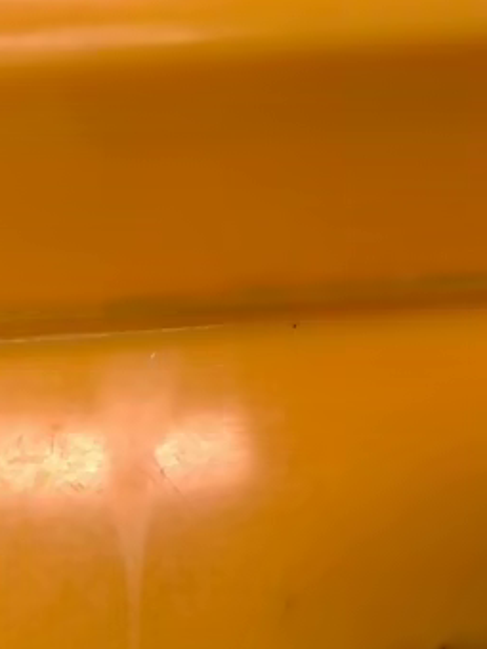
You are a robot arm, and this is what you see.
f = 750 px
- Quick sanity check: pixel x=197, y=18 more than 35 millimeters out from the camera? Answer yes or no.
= Yes.
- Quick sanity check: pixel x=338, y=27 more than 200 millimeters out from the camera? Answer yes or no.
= No.
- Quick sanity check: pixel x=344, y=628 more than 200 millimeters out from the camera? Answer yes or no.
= No.
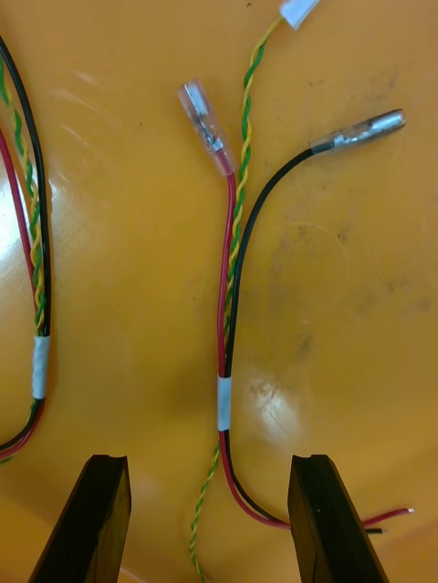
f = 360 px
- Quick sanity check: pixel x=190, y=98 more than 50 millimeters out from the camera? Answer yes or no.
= Yes.
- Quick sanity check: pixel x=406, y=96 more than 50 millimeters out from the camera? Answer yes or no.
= Yes.
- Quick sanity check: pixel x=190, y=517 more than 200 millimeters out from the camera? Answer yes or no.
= No.
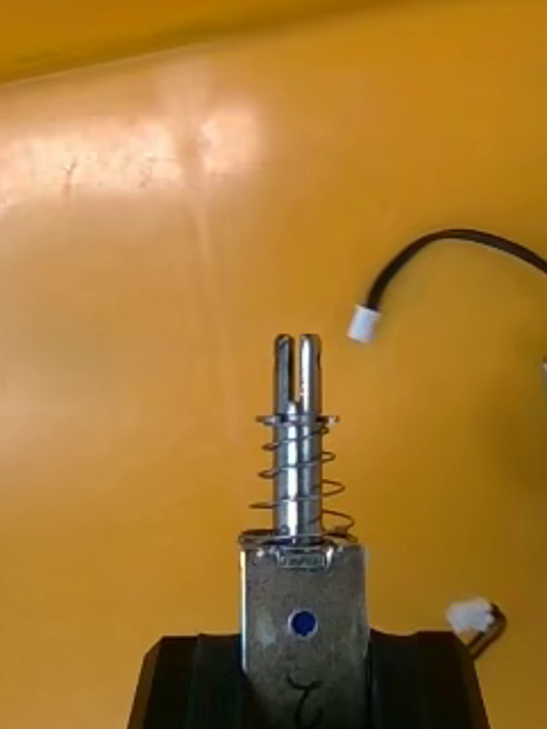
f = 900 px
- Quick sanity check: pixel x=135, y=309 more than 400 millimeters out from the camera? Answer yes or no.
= No.
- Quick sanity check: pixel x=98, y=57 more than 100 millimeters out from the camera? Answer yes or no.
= Yes.
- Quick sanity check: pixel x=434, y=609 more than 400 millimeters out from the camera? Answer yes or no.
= No.
